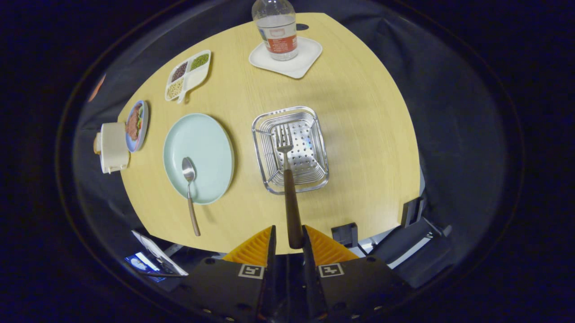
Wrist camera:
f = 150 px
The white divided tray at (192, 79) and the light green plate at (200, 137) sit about 0.188 metres from each other.
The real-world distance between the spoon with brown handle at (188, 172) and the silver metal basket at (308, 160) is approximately 0.255 metres.
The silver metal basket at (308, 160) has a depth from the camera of 0.244 metres.
